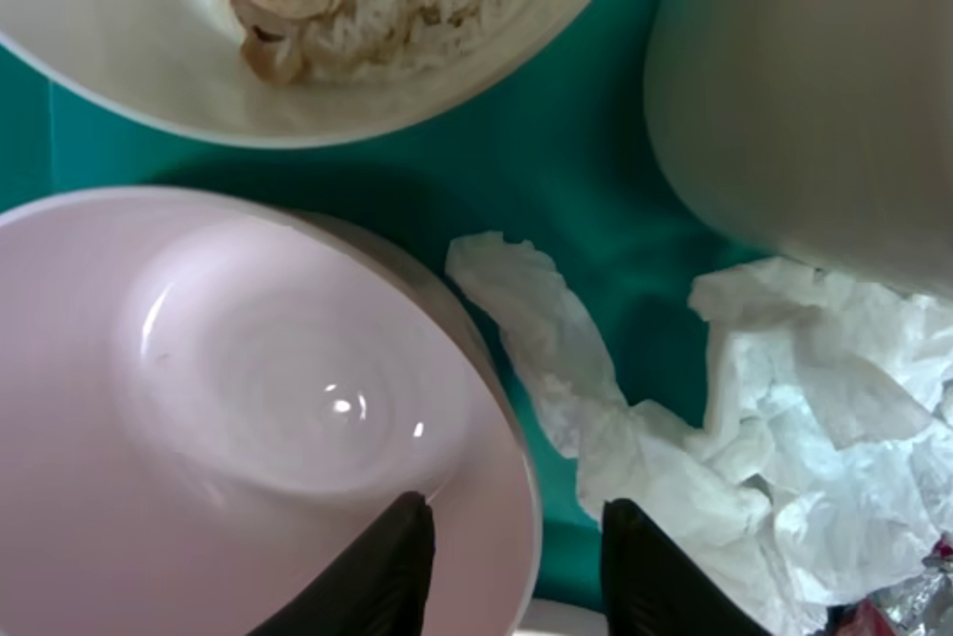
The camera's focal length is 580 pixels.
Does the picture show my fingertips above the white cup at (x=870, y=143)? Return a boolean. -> False
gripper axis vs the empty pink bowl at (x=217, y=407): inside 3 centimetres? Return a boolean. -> False
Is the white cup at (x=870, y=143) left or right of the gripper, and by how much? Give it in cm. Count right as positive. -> 4.0
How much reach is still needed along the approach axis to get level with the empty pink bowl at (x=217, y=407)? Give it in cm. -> 4.7
